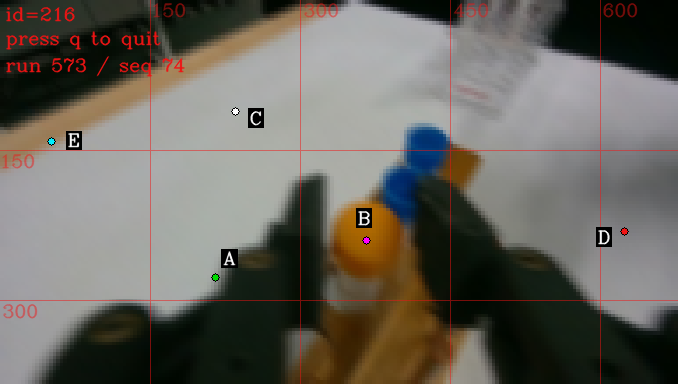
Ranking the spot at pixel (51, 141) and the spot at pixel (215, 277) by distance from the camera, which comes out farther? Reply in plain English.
In terms of distance to the camera, between the spot at pixel (51, 141) and the spot at pixel (215, 277) the larger belongs to the spot at pixel (51, 141).

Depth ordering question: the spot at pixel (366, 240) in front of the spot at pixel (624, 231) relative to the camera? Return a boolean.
true

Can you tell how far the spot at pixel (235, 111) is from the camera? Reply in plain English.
The depth of the spot at pixel (235, 111) is 0.365 m.

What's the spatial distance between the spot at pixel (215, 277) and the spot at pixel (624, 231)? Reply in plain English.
The direct distance between the spot at pixel (215, 277) and the spot at pixel (624, 231) works out to 0.301 m.

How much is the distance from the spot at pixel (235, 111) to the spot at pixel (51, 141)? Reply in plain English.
The spot at pixel (51, 141) lies at a distance from the spot at pixel (235, 111) of about 0.188 m.

